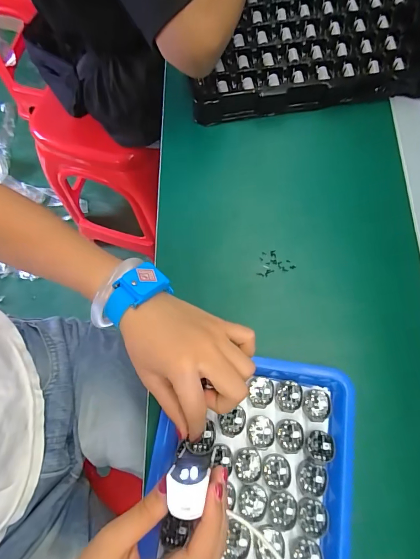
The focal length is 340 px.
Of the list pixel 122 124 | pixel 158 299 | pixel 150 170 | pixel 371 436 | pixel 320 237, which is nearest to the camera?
pixel 158 299

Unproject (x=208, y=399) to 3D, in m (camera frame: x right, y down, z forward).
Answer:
(-0.001, 0.093, 0.262)

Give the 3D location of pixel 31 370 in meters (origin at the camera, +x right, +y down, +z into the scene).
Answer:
(-0.199, 0.102, 0.383)

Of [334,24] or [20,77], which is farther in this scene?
[20,77]

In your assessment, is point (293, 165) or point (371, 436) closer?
point (371, 436)

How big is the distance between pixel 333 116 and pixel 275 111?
0.077m

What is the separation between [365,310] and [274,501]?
208mm

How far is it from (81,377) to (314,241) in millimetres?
330

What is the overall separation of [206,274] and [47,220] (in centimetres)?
16.6

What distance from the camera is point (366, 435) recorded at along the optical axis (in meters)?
0.336

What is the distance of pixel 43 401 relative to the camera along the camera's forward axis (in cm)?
37.5

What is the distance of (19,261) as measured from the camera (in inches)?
12.32

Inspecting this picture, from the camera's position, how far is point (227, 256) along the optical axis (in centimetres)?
38.4

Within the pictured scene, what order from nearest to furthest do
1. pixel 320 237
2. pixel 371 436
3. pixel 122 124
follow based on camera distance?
pixel 371 436
pixel 320 237
pixel 122 124

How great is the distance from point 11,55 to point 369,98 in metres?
1.096

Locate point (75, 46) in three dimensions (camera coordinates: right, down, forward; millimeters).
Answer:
(-206, -359, 524)

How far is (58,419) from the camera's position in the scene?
38.4 centimetres

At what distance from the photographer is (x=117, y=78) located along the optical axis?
21.70 inches

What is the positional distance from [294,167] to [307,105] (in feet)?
0.295

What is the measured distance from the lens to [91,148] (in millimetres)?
714

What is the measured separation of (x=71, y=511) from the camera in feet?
1.474

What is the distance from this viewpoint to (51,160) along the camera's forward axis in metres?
0.787

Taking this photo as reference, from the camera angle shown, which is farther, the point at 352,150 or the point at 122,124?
the point at 122,124
